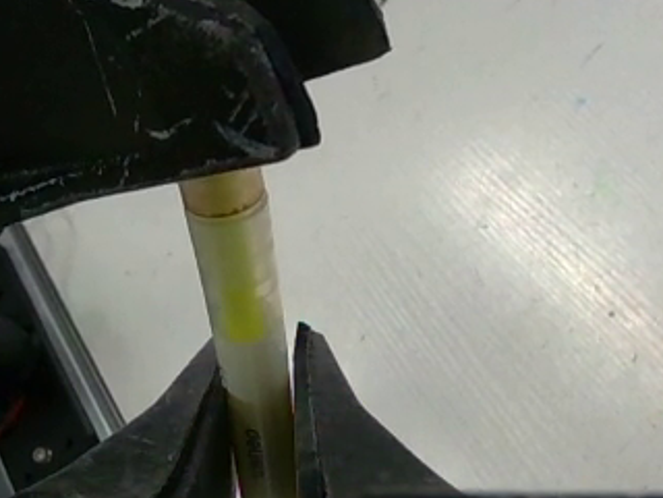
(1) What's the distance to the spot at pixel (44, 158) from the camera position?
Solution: approx. 9.3 centimetres
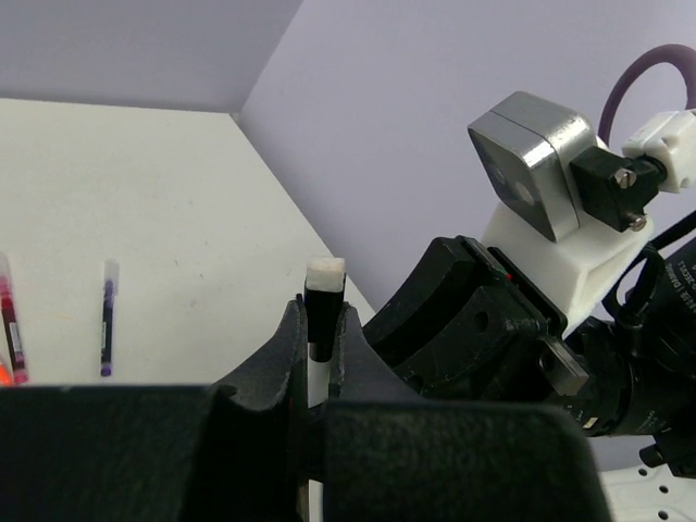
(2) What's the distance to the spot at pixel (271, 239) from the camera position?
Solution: approx. 70.3 centimetres
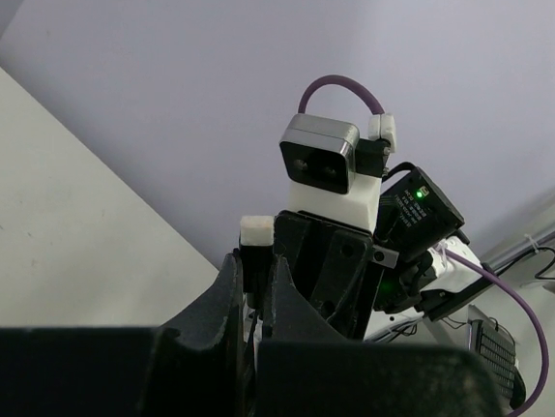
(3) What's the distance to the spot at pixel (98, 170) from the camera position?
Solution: approx. 74.0 centimetres
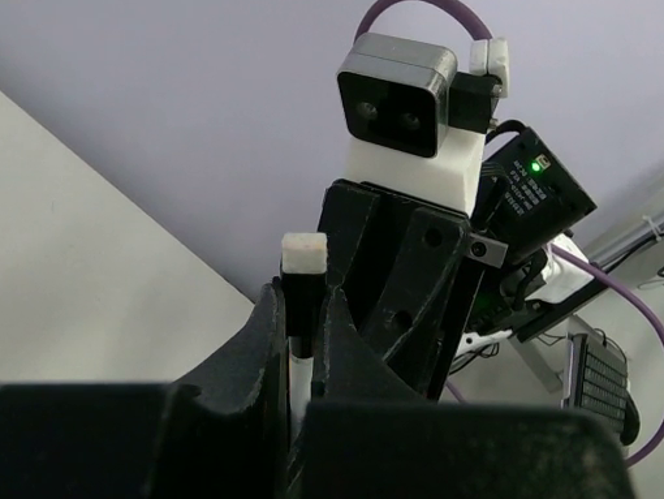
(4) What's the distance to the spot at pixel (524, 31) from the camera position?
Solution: approx. 67.2 centimetres
